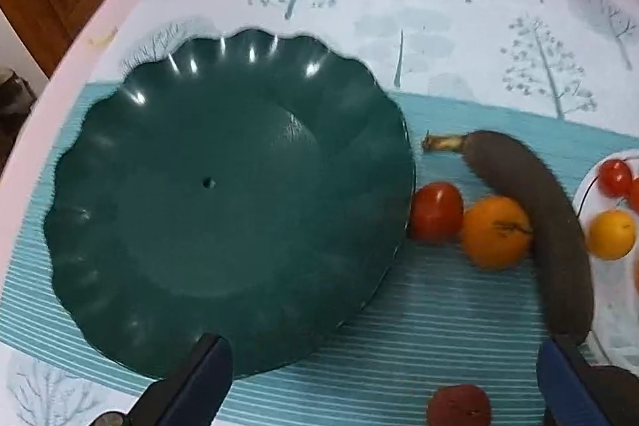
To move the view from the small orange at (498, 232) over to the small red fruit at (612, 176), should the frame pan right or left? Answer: right
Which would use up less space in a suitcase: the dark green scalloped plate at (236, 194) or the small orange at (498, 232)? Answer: the small orange
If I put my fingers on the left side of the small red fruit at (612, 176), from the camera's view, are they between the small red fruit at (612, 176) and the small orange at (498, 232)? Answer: yes
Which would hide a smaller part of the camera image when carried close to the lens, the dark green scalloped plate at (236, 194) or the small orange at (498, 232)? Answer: the small orange
